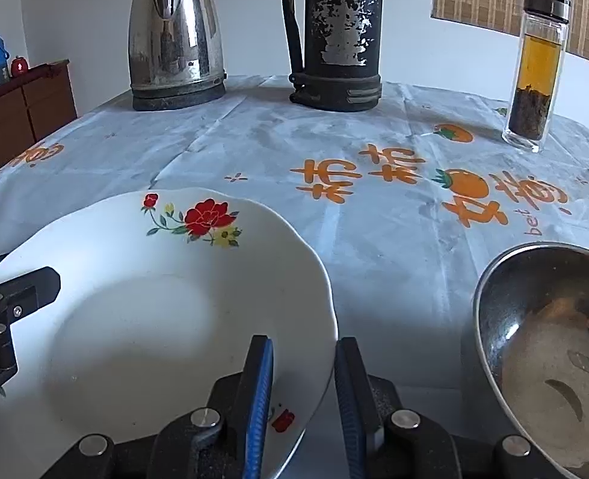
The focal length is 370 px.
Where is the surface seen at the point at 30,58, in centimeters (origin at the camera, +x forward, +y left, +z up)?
(191.0, 188.5, 131.1)

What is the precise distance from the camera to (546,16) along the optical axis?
0.31m

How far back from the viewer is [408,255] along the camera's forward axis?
23.8 cm

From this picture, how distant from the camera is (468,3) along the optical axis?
1.33 m

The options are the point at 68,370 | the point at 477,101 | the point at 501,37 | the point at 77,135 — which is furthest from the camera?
the point at 501,37

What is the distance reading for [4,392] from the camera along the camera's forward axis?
0.380 ft

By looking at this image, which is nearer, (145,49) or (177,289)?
(177,289)

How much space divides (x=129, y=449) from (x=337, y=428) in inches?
3.88

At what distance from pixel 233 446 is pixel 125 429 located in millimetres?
89

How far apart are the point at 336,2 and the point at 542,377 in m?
0.46

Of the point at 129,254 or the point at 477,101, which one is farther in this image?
the point at 477,101

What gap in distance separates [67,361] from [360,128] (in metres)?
0.39

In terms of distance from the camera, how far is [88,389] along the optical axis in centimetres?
14.3

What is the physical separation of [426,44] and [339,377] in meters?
1.81

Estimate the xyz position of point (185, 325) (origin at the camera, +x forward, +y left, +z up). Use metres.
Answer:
(0.174, 0.054, -0.042)

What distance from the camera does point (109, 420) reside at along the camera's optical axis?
0.13m

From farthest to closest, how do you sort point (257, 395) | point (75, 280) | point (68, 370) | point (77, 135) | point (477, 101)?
point (477, 101)
point (77, 135)
point (75, 280)
point (68, 370)
point (257, 395)

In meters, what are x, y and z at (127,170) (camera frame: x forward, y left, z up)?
(0.349, 0.171, 0.072)

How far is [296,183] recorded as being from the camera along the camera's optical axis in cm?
31.5

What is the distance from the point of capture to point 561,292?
0.14 meters

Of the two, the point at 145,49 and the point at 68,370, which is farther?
the point at 145,49

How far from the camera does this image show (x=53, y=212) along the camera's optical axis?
28.9cm

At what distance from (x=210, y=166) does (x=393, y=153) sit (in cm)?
18.7
